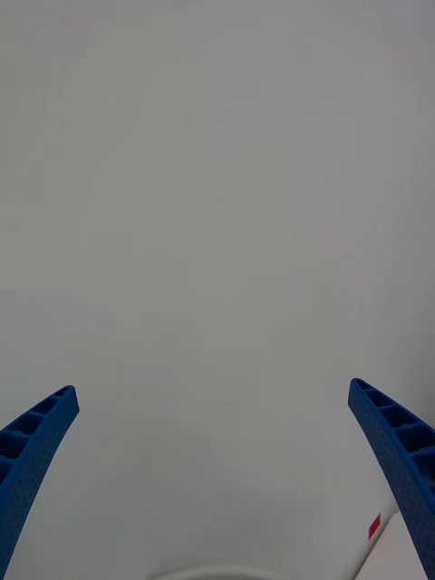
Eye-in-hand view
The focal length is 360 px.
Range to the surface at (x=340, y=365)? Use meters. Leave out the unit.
0.387
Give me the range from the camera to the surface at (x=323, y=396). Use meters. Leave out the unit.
0.369
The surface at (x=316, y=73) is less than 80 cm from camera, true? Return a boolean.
True
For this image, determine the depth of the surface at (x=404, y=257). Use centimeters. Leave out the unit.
47.7
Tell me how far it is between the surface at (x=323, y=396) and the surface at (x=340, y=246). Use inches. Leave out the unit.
6.2
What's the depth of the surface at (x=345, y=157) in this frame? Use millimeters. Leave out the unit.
367
